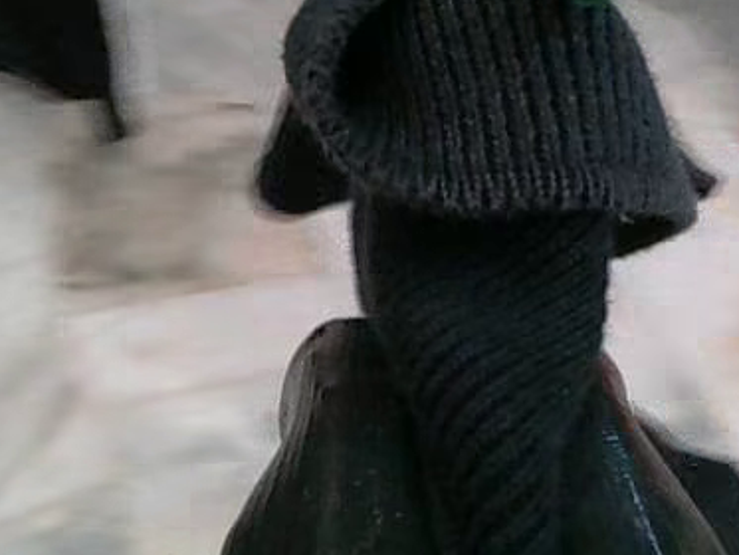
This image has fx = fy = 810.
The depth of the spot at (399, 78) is 0.065 meters.
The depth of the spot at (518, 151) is 0.062 meters.
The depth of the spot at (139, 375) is 0.875 meters.
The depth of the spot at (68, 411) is 0.858 meters.
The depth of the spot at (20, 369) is 0.884 meters.
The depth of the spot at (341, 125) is 0.065 meters.
